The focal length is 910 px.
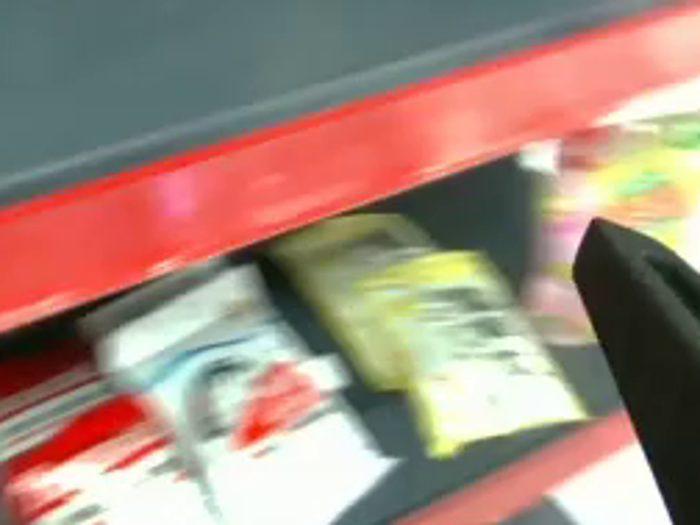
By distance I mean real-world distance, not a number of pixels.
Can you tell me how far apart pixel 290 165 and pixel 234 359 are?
0.384 m

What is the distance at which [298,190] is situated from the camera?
354mm

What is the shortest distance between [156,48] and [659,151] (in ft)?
1.694

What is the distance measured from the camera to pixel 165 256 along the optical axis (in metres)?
0.331

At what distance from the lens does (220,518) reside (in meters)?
0.646

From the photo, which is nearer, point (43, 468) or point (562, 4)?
point (562, 4)

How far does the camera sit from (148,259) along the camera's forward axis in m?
0.328

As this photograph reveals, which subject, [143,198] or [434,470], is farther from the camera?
[434,470]

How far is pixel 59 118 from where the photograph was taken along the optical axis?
12.89 inches

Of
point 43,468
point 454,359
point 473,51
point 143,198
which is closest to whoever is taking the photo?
point 143,198

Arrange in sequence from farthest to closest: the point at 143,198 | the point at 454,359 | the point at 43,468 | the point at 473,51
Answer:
1. the point at 454,359
2. the point at 43,468
3. the point at 473,51
4. the point at 143,198

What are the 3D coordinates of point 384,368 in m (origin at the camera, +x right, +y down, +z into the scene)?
(0.025, 0.090, 0.777)

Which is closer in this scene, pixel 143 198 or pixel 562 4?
pixel 143 198

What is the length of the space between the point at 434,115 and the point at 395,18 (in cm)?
5.1

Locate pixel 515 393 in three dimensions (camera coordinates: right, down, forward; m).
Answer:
(0.128, 0.107, 0.771)

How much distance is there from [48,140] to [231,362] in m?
0.409

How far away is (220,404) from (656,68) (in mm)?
383

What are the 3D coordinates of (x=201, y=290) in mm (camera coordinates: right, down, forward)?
(-123, 24, 741)

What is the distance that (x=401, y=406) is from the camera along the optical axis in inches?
30.03

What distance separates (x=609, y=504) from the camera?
4.025ft

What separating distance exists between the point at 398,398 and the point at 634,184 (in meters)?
0.250

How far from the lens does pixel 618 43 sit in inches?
16.67

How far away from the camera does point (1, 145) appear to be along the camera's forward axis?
0.311m
